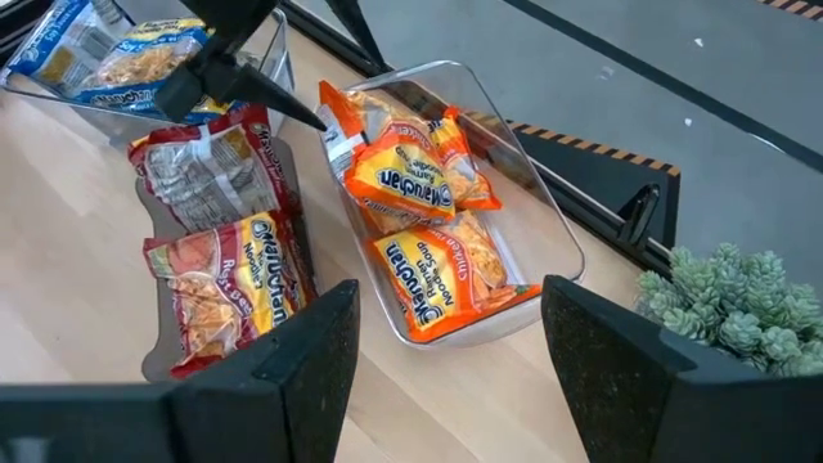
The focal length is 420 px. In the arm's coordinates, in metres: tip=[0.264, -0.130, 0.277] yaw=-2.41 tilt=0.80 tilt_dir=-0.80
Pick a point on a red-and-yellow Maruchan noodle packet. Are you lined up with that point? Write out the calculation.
Red-and-yellow Maruchan noodle packet: at (441, 263)
Going straight down, the gripper lands at: (439, 391)
Gap right in the image ≈ 0.004 m
Gap up in the image ≈ 0.103 m
Image right, in the arm's axes = (cos(yaw), sin(yaw)) = (cos(-2.41), sin(-2.41)) = (-0.744, -0.668)
Image up, in the arm's axes = (-sin(yaw), cos(yaw)) = (0.668, -0.744)
Move = gap right × image right + gap up × image up = 0.004 × (-0.744, -0.668) + 0.103 × (0.668, -0.744) = (0.066, -0.079) m
Target = tip + move = (0.264, -0.130) + (0.066, -0.079) = (0.330, -0.209) m
Distance to move = √(0.066² + (-0.079)²) = 0.103 m
Lined up (within 0.02 m)? 0.103 ≥ 0.02, so no
